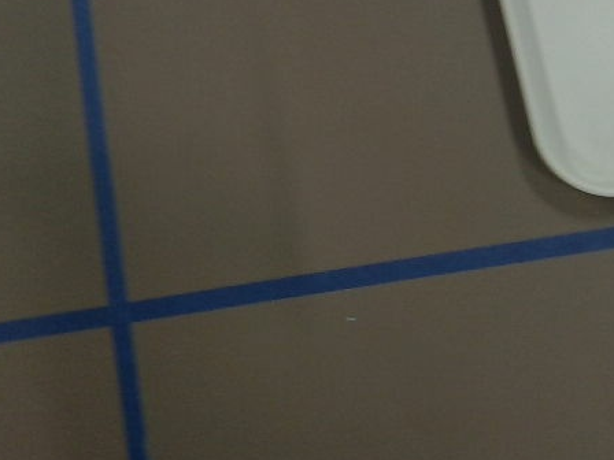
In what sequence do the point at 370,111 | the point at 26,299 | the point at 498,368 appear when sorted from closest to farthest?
the point at 498,368
the point at 370,111
the point at 26,299

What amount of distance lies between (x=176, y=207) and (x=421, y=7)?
165 millimetres

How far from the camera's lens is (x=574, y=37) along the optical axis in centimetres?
30.4

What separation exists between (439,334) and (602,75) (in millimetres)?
150

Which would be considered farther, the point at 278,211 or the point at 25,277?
the point at 25,277

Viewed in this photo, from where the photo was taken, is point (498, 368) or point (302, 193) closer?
point (498, 368)

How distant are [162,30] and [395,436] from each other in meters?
0.24

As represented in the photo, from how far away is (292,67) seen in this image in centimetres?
33.4

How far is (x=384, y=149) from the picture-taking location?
0.32 metres

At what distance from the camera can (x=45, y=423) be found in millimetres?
338

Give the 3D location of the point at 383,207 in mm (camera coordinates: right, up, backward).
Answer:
(38, 11, -318)

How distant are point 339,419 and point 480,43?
0.20 metres

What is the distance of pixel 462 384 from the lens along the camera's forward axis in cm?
30.3

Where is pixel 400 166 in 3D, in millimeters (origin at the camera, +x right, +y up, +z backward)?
(47, 32, -318)

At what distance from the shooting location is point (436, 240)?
1.020 ft

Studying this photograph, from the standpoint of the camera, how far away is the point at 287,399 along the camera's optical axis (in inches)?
12.61

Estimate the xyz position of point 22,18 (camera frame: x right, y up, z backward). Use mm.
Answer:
(-159, 119, -366)

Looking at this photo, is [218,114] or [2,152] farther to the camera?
[2,152]

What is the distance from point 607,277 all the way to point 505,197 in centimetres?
6.1

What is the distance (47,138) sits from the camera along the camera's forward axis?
356 mm

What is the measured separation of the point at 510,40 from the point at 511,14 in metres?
0.01

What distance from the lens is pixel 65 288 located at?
347mm

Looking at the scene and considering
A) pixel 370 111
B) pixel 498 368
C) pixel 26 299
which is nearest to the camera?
pixel 498 368
